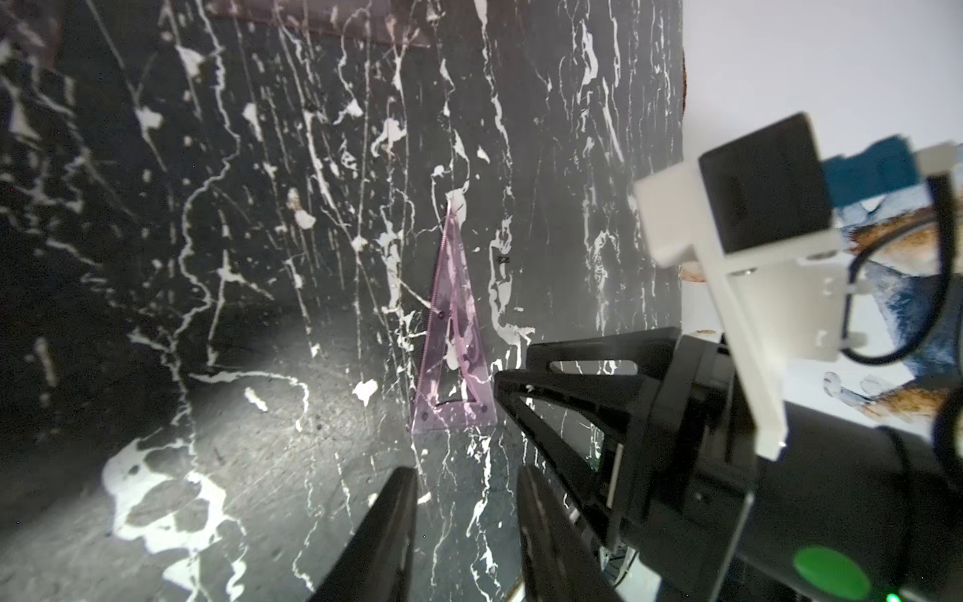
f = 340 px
- Hey, is the pink ruler within 80 millimetres of your fingertips right now? (Y/N)
- N
